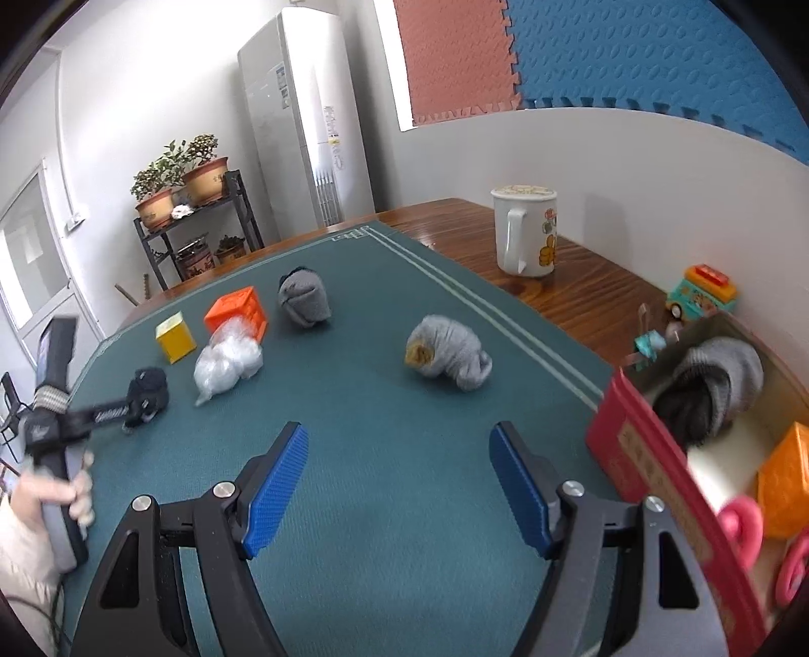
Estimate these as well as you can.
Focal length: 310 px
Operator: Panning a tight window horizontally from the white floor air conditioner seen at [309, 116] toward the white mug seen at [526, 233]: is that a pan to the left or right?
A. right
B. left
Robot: A
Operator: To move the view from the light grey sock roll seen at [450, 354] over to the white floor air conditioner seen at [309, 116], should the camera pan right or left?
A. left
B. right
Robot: A
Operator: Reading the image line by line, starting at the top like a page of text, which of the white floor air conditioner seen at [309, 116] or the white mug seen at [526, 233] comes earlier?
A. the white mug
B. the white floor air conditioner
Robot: B
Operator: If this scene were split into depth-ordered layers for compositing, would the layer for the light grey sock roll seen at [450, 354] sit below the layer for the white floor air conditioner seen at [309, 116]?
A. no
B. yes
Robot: A
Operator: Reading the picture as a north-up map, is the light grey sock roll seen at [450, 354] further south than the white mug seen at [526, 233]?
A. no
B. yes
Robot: B
